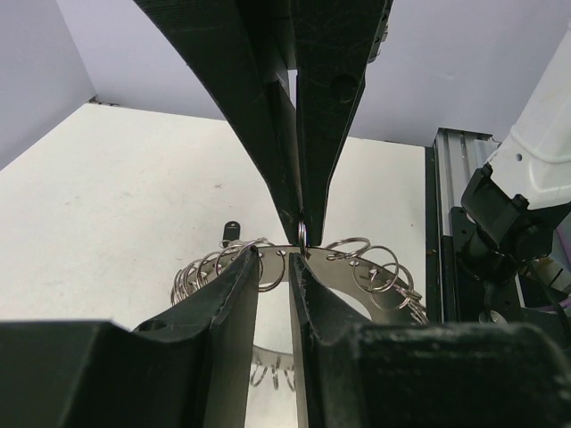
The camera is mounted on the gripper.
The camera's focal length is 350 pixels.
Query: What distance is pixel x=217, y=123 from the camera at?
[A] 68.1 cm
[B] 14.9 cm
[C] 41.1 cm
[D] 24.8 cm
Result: [A] 68.1 cm
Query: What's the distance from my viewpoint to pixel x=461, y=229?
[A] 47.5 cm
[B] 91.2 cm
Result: [A] 47.5 cm
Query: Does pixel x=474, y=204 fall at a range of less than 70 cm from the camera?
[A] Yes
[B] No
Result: [A] Yes
